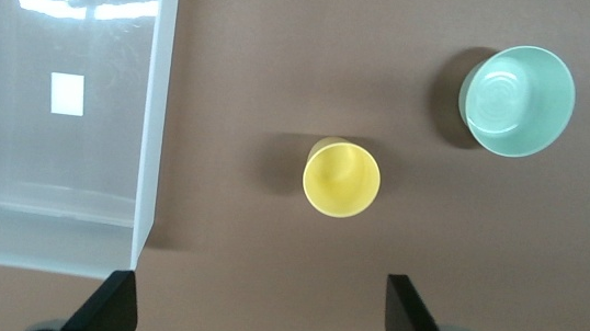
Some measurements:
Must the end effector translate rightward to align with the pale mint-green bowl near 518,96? yes
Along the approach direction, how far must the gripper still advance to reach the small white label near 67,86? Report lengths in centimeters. Approx. 31.8 cm.
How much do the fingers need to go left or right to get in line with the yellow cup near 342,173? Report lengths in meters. My estimate is 0.074 m right.
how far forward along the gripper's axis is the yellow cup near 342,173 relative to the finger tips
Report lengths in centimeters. 34.0 cm in the pointing direction.
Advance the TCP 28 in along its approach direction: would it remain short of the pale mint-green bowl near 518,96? no
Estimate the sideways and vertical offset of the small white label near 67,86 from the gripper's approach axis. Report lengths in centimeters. Move 23.8 cm left and 9.2 cm up.
